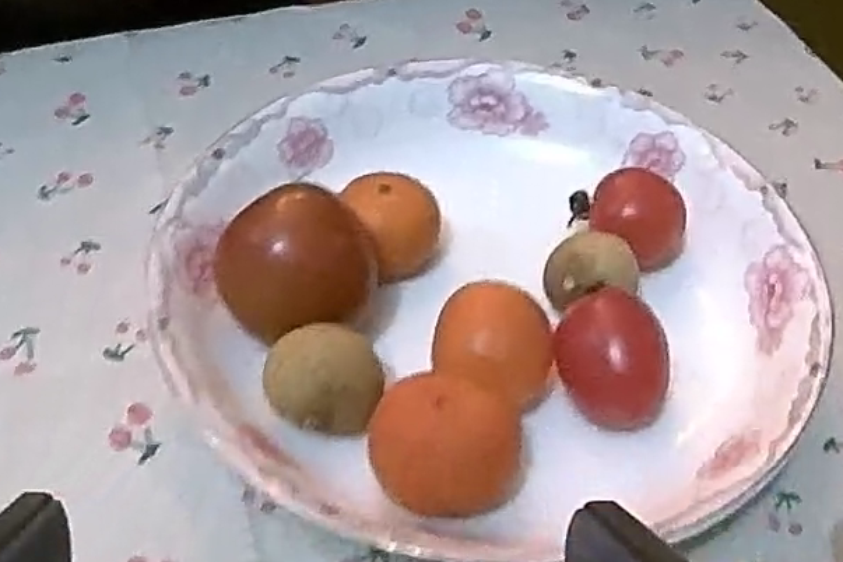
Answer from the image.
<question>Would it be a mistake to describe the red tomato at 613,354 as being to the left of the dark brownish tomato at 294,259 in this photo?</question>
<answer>Yes</answer>
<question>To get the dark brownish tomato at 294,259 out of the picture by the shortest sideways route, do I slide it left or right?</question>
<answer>Left</answer>
